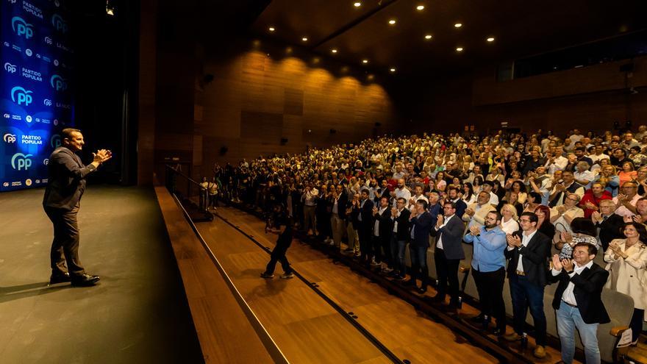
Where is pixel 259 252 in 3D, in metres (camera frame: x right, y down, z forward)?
(-1.35, 1.48, 6.91)

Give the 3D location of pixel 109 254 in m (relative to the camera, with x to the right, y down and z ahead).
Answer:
(-2.14, 0.73, 3.29)

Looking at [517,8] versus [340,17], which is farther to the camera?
[340,17]

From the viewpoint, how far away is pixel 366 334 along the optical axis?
393cm

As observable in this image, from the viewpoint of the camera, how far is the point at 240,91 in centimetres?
1538

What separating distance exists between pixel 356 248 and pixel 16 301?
5.50m

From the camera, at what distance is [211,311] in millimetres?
2803

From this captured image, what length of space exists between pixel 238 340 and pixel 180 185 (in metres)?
11.2

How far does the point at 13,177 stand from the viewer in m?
6.83

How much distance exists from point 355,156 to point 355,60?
8004 millimetres

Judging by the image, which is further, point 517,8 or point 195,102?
point 195,102

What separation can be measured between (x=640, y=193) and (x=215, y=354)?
566 cm

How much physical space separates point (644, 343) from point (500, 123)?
13464 mm

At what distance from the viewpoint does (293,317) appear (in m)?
4.42

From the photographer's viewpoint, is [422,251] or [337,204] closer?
[422,251]

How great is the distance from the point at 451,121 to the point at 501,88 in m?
2.98

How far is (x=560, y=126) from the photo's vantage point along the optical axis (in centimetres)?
1310

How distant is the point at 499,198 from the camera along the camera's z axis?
553cm

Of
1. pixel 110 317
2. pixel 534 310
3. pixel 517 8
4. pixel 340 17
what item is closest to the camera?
pixel 110 317

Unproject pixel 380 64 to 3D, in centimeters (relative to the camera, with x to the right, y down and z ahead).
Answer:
(306, -631, 1770)

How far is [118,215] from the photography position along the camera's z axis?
5.05 metres

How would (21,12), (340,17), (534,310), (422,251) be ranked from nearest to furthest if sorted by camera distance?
(534,310) < (422,251) < (21,12) < (340,17)

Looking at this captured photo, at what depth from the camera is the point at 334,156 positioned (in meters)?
13.5
